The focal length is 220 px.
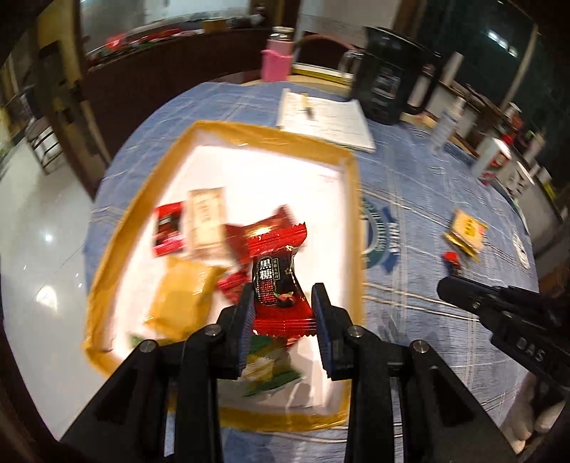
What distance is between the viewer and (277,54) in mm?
457

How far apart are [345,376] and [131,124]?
137.3cm

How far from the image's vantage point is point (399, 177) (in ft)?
1.102

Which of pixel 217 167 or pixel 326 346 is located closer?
pixel 326 346

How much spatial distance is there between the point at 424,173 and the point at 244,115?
37.1 cm

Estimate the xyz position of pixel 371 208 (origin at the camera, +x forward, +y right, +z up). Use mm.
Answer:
(282, 121, 36)

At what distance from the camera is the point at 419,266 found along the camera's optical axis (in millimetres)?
246

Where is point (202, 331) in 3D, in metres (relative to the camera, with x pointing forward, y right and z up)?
(0.075, -0.031, -0.037)

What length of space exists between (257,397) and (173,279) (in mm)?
124

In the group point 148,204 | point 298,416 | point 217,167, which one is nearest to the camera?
point 298,416

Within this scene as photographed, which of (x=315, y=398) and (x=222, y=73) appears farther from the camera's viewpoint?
(x=222, y=73)

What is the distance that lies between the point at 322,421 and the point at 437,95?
1.727 meters

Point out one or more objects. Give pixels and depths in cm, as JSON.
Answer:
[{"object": "red candy packet", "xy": [276, 285], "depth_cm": 11.0}, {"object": "yellow-rimmed box", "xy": [351, 228], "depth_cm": 23.5}]

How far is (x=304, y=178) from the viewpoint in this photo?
0.939 feet

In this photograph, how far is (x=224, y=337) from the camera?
0.245 ft

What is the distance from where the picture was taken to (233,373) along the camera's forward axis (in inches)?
2.46

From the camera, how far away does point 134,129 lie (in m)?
0.931

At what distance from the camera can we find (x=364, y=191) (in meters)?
0.298
